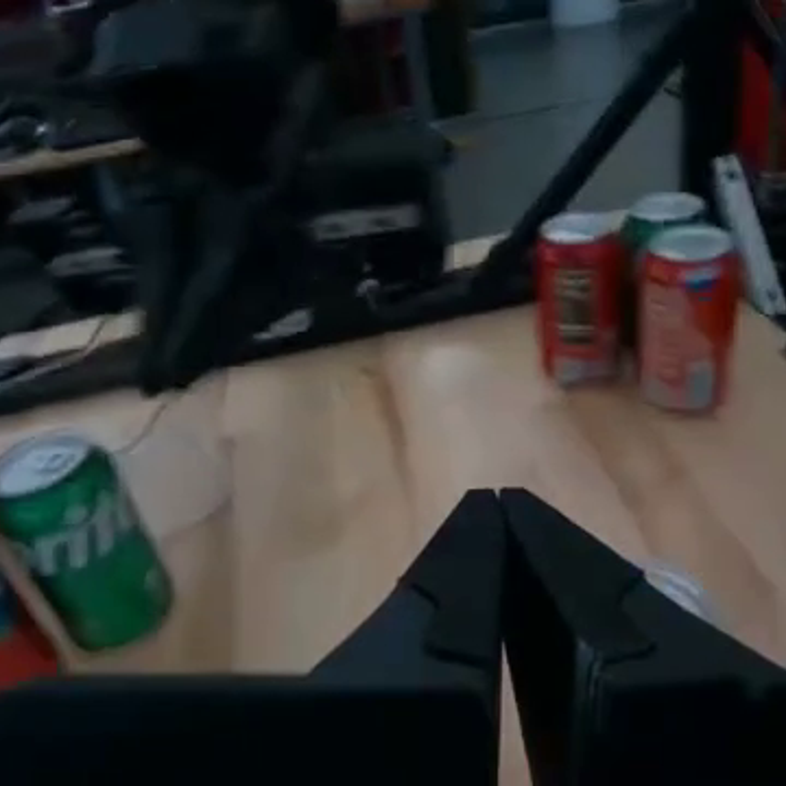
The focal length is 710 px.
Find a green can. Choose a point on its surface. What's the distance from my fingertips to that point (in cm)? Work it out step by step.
Where the fingertips would meet: pixel (490, 523), depth ≈ 11.0 cm
Green can: pixel (79, 536), depth ≈ 36.2 cm
Forward = object depth − fingertip depth = 36.2 − 11.0 = 25.2 cm
Right of the fingertips ≈ -18.8 cm
Down from the fingertips ≈ 5.1 cm
Straight-line distance = √(forward² + right² + down²) = √(25.2² + (-18.8)² + 5.1²) = 31.9 cm
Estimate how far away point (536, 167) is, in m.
3.799
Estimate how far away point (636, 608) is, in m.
0.068
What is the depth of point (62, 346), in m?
0.765
